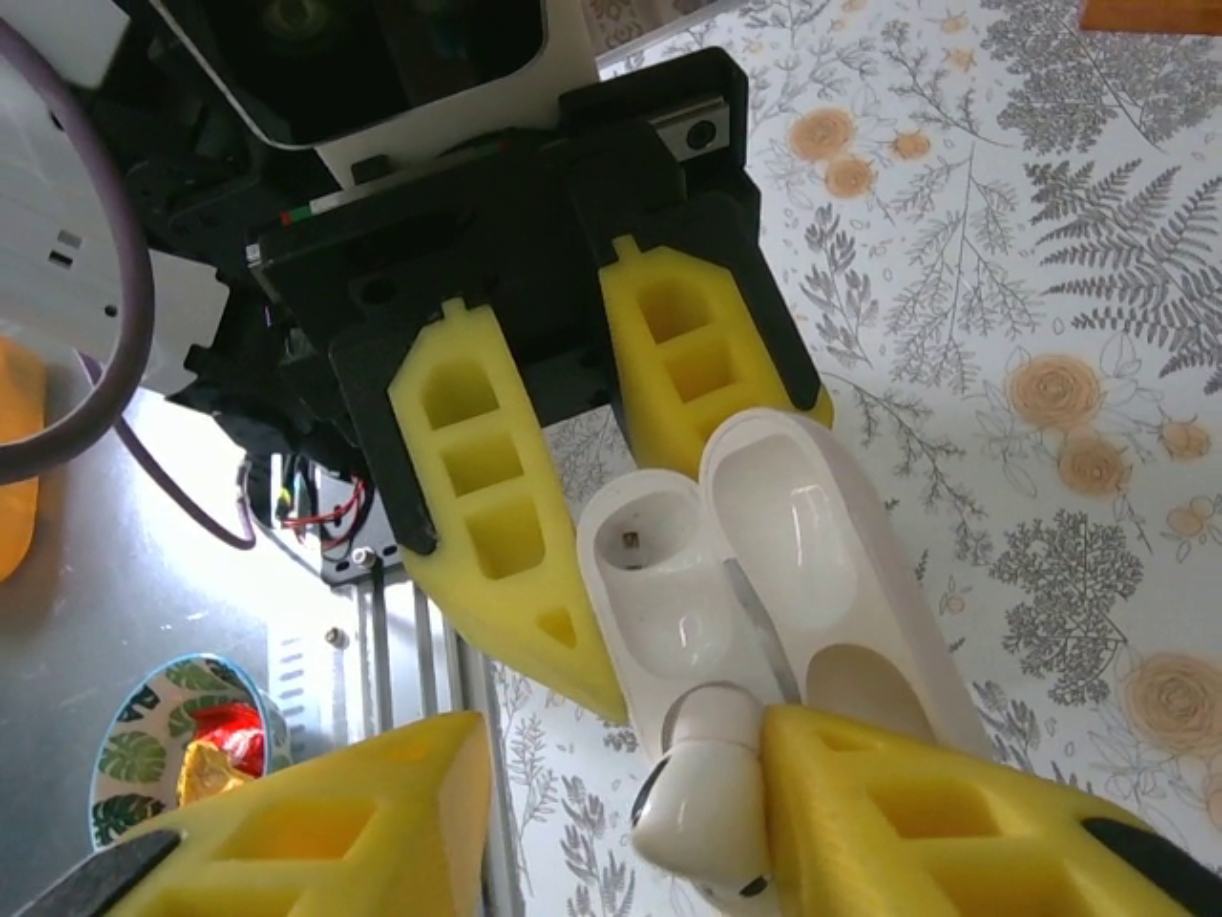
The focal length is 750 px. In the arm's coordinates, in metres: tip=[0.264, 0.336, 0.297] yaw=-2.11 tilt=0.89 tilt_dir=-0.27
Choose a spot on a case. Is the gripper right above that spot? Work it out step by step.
Case: pixel (669, 554)
Going straight down, the gripper lands at: (635, 743)
Gap right in the image ≈ 0.004 m
Gap up in the image ≈ 0.026 m
Image right, in the arm's axes = (cos(yaw), sin(yaw)) = (cos(-2.11), sin(-2.11)) = (-0.513, -0.858)
Image up, in the arm's axes = (-sin(yaw), cos(yaw)) = (0.858, -0.513)
Move = gap right · image right + gap up · image up = 0.004 · (-0.513, -0.858) + 0.026 · (0.858, -0.513) = (0.020, -0.017) m
Goal = tip + move = (0.264, 0.336) + (0.020, -0.017) = (0.284, 0.319) m
Length of the move = √(0.020² + (-0.017)²) = 0.026 m
Lined up (within 0.02 m)? 0.026 ≥ 0.02, so no
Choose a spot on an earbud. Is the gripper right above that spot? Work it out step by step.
Earbud: pixel (707, 805)
Going straight down, the gripper lands at: (635, 743)
Gap right in the image ≈ 0.011 m
Gap up in the image ≈ -0.007 m
Image right, in the arm's axes = (cos(yaw), sin(yaw)) = (cos(-2.11), sin(-2.11)) = (-0.513, -0.858)
Image up, in the arm's axes = (-sin(yaw), cos(yaw)) = (0.858, -0.513)
Move = gap right · image right + gap up · image up = 0.011 · (-0.513, -0.858) + (-0.007) · (0.858, -0.513) = (-0.012, -0.006) m
Goal = tip + move = (0.264, 0.336) + (-0.012, -0.006) = (0.252, 0.330) m
Length of the move = √((-0.012)² + (-0.006)²) = 0.013 m
Lined up (within 0.02 m)? 0.013 < 0.02, so yes
